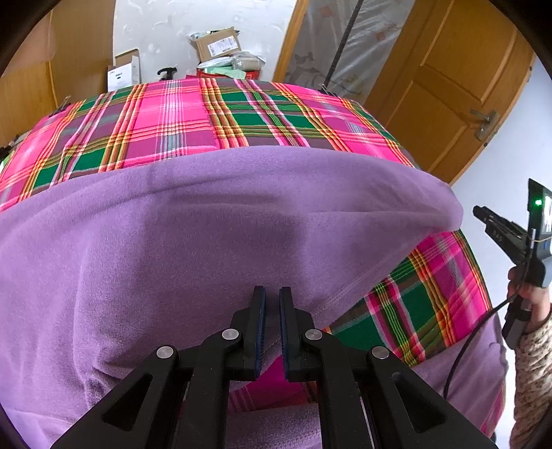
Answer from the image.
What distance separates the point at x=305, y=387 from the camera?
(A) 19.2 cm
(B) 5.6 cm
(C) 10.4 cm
C
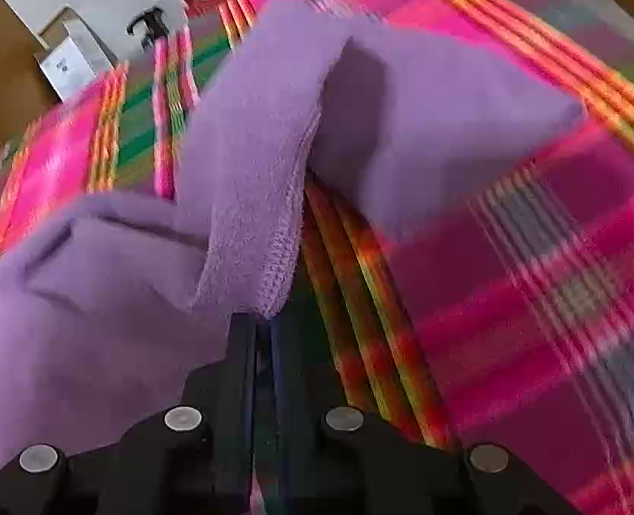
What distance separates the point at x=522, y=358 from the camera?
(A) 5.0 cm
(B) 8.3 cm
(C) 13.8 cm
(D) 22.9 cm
C
